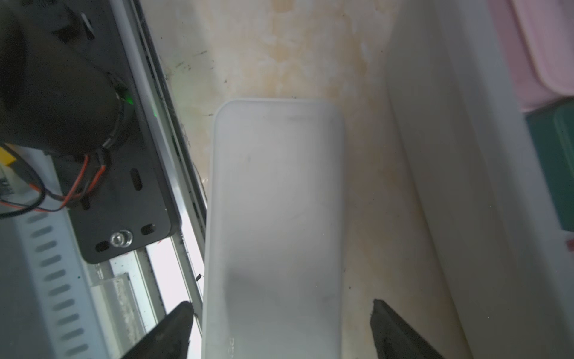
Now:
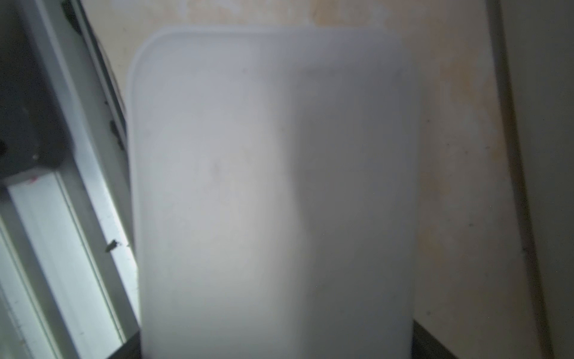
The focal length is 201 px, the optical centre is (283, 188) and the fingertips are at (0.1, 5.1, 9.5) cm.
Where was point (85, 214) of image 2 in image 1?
[183, 257]
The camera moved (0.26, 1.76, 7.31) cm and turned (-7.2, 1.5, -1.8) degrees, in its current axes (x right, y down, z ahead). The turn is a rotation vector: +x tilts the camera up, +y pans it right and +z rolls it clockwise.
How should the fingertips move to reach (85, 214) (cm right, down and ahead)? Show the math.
In image 1: (183, 257)
Lens distortion: small
With the camera's turn undone = (183, 257) rotated by (7.2, -1.5, 1.8) degrees = (178, 227)
Parallax in x = 178 - 85 = 93 px
Pixels from centre = 178 - 283 = -105 px
Depth = (focal length · move right - pixels from centre · move ahead) / parallax = (201 · 0.26 - (-105) · 7.31) / 93 = (52.26 - (-767.55)) / 93 = 819.81 / 93 = 8.8 cm
Right of the camera = (x - centre x) · depth / focal length = (85 - 283) · 8.8 / 201 = -8.7 cm
Down from the camera = (y - centre y) · depth / focal length = (214 - 188) · 8.8 / 201 = 1.1 cm
From the fingertips = (right, down, depth) - fingertips = (-8.7, 1.1, 8.8) - (0.1, 5.1, 9.5) = (-8.8, -4.0, -0.7) cm
Would the fingertips close on that exact spot? no
